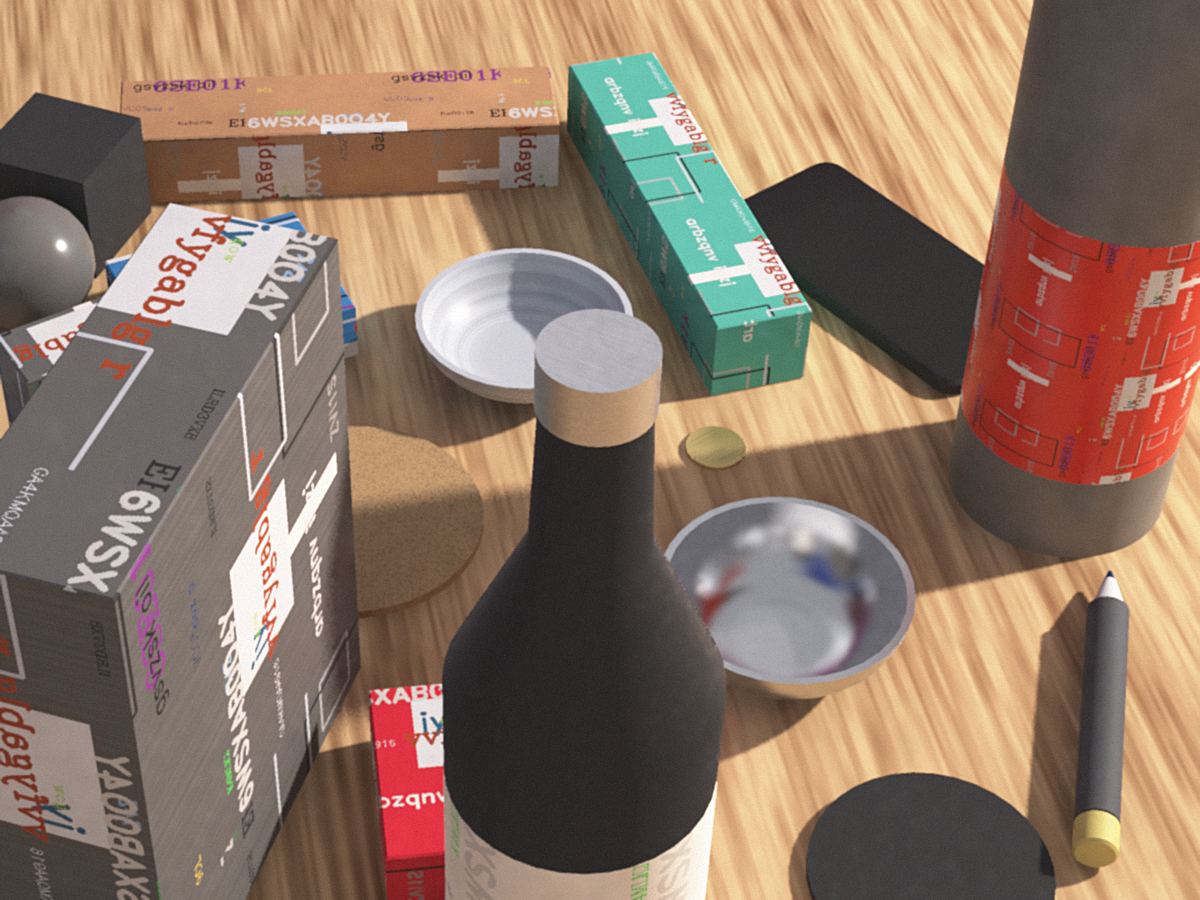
[request] So which is further, the bowl at (794, 594) or the spot at (524, 651)? Return JSON.
[reply] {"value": "bowl at (794, 594)"}
[request] Which would the camera see as farther away: the spot at (888, 682) or the phone at (875, 269)? Return JSON.
[reply] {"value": "phone at (875, 269)"}
[request] Quick check: how far is the bowl at (794, 594) from the box at (687, 225), in centimetres? Return JSON.
[reply] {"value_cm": 19.2}
[request] Distance of the coin at (715, 448) from the lens, in centimetres? Return JSON.
[reply] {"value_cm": 97.0}
